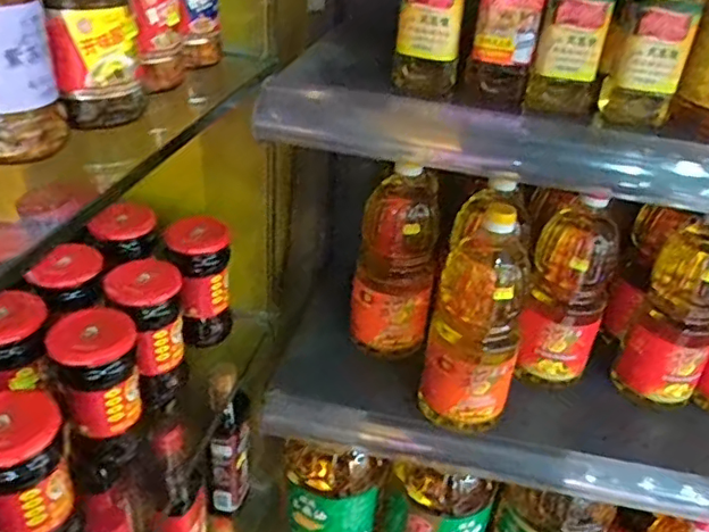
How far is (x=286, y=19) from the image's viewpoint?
99.9 centimetres

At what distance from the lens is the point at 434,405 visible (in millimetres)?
752

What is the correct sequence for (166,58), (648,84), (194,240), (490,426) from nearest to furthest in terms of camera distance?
(166,58)
(648,84)
(194,240)
(490,426)

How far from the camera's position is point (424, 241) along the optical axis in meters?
0.774

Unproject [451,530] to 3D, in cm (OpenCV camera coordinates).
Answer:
(13.3, 36.0, 86.0)

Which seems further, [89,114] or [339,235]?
[339,235]

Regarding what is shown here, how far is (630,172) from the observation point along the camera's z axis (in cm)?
54.3

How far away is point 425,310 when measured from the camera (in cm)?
82.5

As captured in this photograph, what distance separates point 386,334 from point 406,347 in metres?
0.034

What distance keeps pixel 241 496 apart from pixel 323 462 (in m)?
0.120

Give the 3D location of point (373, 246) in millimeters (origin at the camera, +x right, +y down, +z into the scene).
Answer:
(24, -24, 781)

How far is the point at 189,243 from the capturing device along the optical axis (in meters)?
0.668

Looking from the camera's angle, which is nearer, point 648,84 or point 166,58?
point 166,58

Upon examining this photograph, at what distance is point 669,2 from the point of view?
20.56 inches

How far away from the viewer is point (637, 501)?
71.9 cm

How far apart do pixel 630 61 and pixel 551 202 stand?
22.6cm

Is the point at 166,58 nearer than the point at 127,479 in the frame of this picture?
Yes

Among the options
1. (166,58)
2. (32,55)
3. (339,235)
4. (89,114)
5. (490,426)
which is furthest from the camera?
(339,235)

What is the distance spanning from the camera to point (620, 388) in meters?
0.812

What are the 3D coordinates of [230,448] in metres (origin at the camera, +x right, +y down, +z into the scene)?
(-0.158, 0.233, 0.825)

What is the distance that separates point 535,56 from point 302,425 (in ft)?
1.664

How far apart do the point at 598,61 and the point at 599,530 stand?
59.9 centimetres

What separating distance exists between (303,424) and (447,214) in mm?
342
